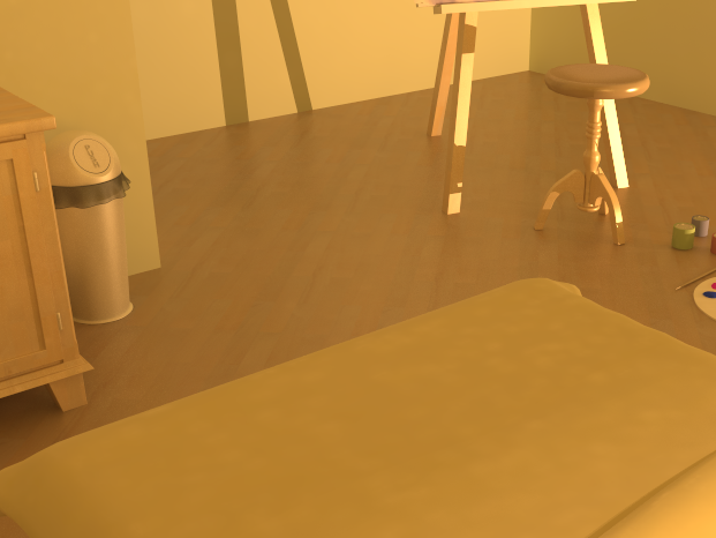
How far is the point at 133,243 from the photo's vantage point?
129 inches

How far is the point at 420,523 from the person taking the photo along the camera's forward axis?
4.57 ft

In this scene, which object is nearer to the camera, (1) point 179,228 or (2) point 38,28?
(2) point 38,28

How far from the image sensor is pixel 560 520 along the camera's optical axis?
1.38m

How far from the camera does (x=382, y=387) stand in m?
1.74

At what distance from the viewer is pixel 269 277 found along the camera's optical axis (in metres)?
3.26

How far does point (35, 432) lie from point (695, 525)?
168cm

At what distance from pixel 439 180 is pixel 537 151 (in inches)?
23.6

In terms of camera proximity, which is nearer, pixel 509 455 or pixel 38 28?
pixel 509 455

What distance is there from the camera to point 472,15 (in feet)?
11.9

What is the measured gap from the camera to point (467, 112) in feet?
12.2

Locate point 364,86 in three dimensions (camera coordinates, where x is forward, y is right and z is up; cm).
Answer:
(534, 4, 95)

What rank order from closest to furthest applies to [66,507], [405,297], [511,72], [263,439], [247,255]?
[66,507] < [263,439] < [405,297] < [247,255] < [511,72]

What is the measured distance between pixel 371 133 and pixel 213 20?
0.87 m

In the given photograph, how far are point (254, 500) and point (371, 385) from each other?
1.18ft

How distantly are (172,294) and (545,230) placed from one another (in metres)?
1.31

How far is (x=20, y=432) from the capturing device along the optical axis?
2.46 meters

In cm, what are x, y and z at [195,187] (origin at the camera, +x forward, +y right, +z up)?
(410, -63, 32)

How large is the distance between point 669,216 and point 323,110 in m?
2.09

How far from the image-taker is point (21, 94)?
9.64ft

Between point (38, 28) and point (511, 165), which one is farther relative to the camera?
point (511, 165)

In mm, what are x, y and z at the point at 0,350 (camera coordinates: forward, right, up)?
(2396, -806, -186)

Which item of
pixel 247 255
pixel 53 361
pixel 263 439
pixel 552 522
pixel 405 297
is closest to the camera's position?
pixel 552 522
